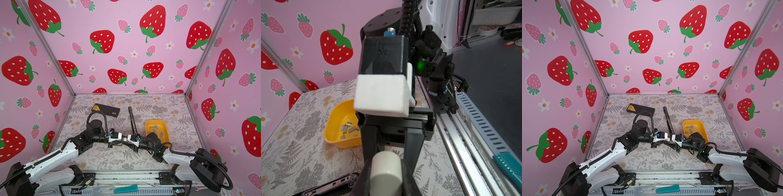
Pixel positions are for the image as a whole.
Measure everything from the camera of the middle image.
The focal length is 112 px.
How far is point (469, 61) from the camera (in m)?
0.51
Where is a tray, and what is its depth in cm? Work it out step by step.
Pixel: (335, 120)
Endpoints: (336, 105), (344, 148)
Size in pixels = √((344 − 336)² + (148 − 105)²) = 44 px
True size ≈ 15.9 cm
Depth = focal length × true size / size in pixels = 112 × 15.9 / 44 = 40.5 cm
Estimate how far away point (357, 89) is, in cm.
7.1
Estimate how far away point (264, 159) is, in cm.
43.2
